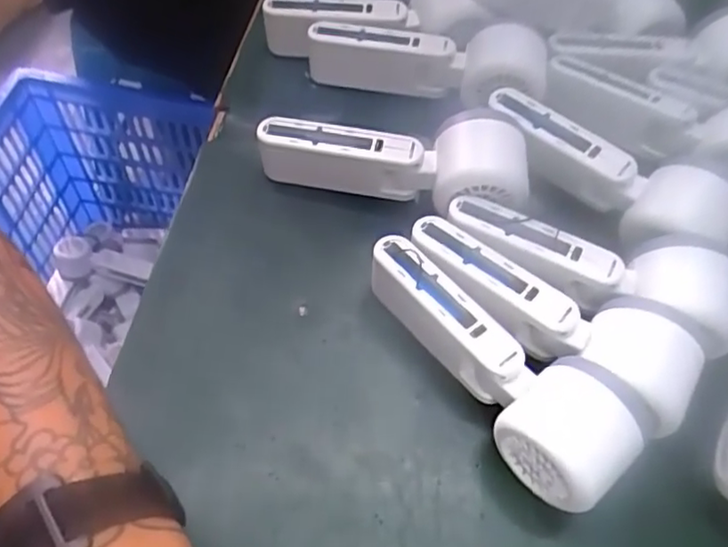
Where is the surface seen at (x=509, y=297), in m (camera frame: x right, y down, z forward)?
(0.077, 0.012, 0.336)

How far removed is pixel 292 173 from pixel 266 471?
0.593ft

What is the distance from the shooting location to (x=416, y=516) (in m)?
0.319

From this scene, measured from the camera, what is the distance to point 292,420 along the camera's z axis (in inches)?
13.23

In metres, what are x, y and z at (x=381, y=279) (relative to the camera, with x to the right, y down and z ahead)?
(0.010, 0.003, 0.358)

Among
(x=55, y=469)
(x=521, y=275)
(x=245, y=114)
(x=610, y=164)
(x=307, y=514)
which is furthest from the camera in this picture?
(x=245, y=114)

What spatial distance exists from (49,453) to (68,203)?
88.3cm

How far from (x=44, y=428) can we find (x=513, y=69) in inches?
13.32

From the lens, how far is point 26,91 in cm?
86.7

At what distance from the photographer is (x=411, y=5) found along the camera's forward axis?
1.495ft

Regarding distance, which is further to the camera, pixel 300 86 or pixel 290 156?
pixel 300 86

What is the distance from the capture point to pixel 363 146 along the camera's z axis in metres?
0.383

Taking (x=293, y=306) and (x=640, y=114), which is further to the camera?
(x=640, y=114)

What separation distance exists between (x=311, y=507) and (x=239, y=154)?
0.213m

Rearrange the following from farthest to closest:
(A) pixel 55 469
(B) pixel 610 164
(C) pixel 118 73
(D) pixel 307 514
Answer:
(C) pixel 118 73
(B) pixel 610 164
(D) pixel 307 514
(A) pixel 55 469

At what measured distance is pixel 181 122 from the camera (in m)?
0.866

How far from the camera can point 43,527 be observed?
0.220 meters

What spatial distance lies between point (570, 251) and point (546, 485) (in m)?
0.126

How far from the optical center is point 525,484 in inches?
12.65

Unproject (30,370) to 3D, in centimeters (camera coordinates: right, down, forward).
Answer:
(-13.7, 4.0, 26.1)

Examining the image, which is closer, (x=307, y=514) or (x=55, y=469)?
(x=55, y=469)

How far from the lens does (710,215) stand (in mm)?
371

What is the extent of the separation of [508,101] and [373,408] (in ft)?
0.694
